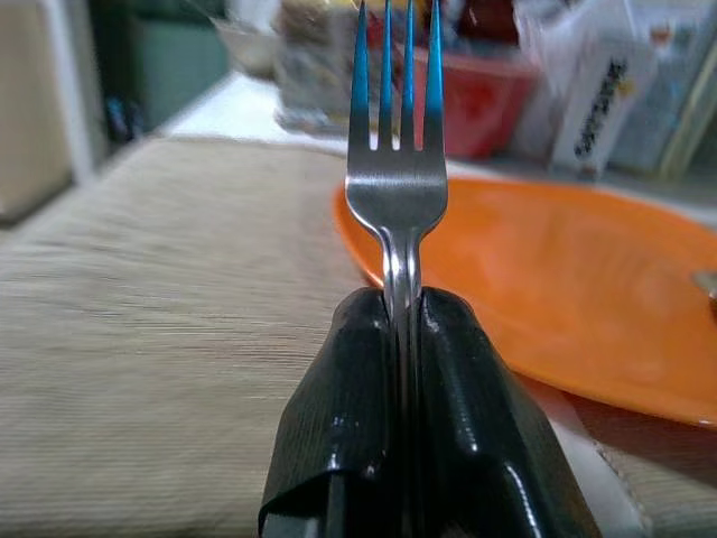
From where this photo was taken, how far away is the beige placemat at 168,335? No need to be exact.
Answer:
16 centimeters
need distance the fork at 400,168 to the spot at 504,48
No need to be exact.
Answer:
40 centimeters
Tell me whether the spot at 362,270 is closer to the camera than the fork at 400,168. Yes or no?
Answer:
no
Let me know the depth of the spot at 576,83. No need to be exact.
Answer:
38 centimeters
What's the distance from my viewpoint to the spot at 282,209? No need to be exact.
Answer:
27 centimeters
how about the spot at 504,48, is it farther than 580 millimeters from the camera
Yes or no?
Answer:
no
